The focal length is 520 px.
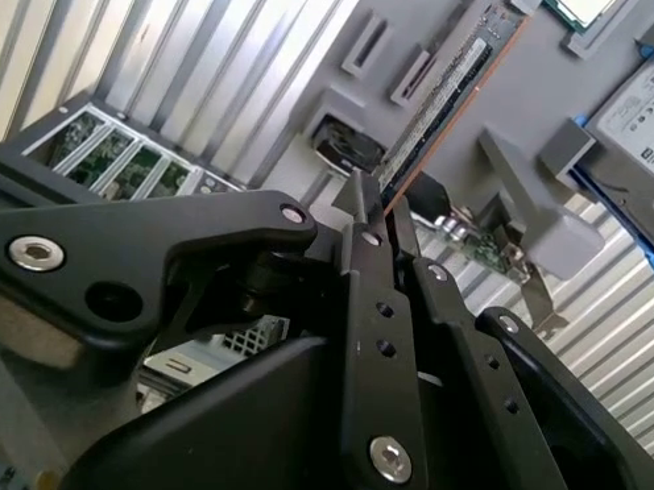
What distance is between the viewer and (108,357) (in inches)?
2.51

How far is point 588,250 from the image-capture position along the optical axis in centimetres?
24.1

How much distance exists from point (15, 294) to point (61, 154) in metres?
0.27

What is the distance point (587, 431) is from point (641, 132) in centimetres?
26.0

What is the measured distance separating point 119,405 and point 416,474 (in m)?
0.04

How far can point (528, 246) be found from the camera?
0.805ft

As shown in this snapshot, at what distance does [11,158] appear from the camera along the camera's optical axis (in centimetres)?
24.0

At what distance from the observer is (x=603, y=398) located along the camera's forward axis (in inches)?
19.41

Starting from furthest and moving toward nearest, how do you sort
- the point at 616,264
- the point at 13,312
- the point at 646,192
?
the point at 616,264
the point at 646,192
the point at 13,312

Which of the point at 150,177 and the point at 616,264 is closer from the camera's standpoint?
the point at 150,177

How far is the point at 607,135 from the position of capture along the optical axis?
0.32 m

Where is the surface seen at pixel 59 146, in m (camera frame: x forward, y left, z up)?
(0.309, 0.156, 0.058)

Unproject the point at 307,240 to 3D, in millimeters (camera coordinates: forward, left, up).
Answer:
(107, 4, 1)

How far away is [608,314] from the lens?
44.1 centimetres

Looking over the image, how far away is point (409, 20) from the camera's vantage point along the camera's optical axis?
31.2 cm

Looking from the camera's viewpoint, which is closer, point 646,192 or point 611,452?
point 611,452

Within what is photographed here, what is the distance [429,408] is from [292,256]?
3.9cm

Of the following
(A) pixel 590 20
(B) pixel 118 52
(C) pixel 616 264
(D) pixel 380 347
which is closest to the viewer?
(D) pixel 380 347

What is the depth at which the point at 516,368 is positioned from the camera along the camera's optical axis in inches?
4.19

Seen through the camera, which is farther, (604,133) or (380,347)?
(604,133)

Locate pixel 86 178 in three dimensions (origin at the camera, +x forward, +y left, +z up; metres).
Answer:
(0.298, 0.136, 0.038)

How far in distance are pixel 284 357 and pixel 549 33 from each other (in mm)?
313

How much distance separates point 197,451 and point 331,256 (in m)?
0.06
